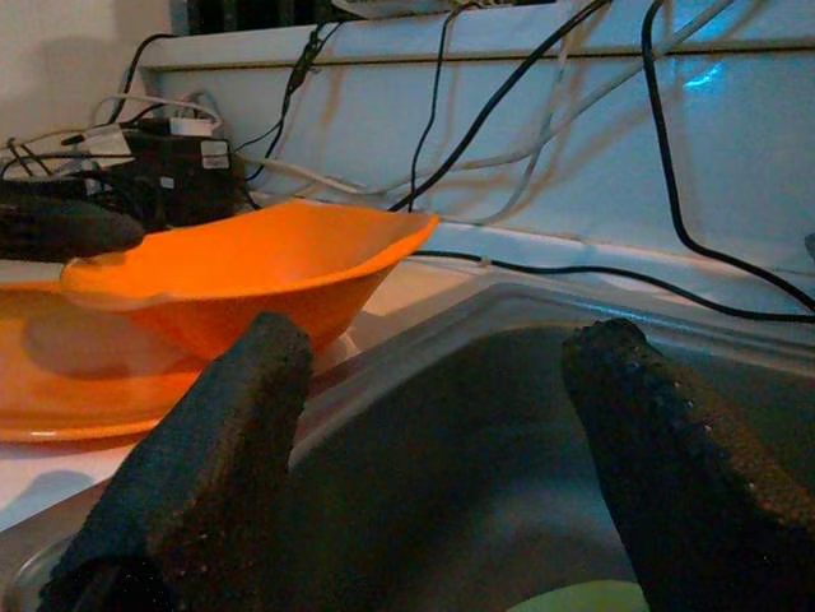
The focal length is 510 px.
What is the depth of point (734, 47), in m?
0.377
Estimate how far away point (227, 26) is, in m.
0.736
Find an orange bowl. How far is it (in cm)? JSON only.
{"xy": [303, 260], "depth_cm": 35.8}
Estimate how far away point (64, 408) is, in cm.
23.7
